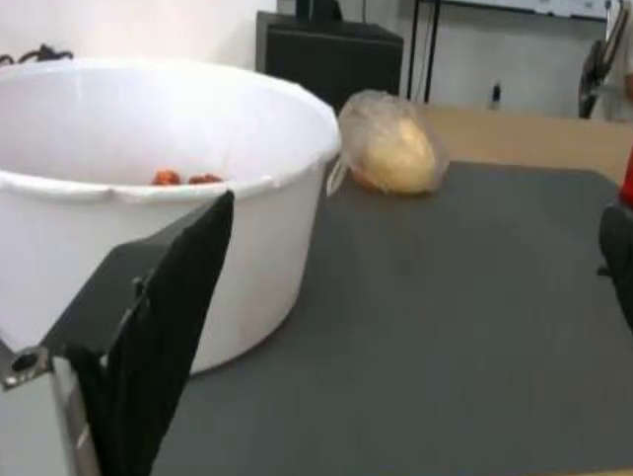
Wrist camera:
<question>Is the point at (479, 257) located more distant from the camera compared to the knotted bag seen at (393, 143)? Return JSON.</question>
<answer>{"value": false}</answer>
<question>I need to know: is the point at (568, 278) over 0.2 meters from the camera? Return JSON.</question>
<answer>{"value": true}</answer>
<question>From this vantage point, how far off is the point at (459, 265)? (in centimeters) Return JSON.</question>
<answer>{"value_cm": 40}</answer>
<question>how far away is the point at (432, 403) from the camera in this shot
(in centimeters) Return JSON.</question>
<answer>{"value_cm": 28}</answer>
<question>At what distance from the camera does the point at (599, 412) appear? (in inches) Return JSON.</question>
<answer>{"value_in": 11}</answer>
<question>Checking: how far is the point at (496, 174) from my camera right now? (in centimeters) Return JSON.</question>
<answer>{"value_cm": 58}</answer>
